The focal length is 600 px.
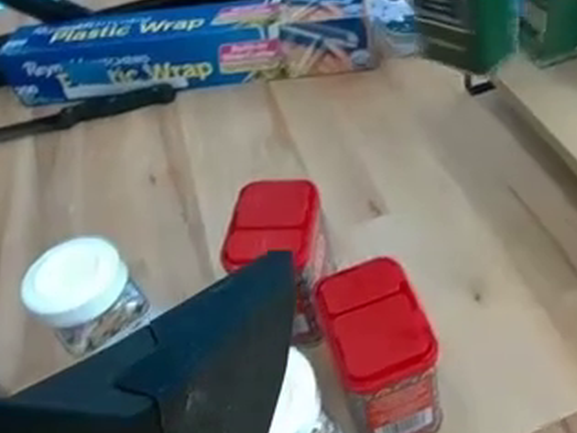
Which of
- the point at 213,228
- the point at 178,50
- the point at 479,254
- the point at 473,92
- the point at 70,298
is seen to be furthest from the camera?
the point at 178,50

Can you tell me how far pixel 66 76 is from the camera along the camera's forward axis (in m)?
0.590

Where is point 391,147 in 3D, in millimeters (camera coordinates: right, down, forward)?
(84, -56, 475)

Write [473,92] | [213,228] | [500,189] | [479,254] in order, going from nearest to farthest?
[479,254] → [500,189] → [213,228] → [473,92]

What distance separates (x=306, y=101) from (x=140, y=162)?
0.151m

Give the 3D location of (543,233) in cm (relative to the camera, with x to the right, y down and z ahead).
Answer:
(17.4, 1.3, 38.6)

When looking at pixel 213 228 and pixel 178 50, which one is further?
pixel 178 50

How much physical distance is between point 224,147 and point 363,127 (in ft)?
0.390

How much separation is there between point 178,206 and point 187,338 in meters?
0.413

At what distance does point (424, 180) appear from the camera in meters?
0.444

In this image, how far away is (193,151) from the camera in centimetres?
52.4

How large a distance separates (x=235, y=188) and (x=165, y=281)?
0.093 m

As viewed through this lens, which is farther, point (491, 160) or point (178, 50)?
point (178, 50)

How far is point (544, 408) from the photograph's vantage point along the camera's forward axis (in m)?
0.310

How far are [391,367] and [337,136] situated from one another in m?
0.273

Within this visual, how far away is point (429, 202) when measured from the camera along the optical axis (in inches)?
16.80

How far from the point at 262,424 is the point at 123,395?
35mm

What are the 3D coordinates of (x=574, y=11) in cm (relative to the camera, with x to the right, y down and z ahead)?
(21.1, -15.2, 40.3)

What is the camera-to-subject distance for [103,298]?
11.75 inches

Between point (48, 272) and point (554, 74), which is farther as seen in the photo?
point (554, 74)

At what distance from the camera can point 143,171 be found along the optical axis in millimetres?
518

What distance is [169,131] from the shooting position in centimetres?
54.9

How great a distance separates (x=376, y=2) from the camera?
0.606 meters
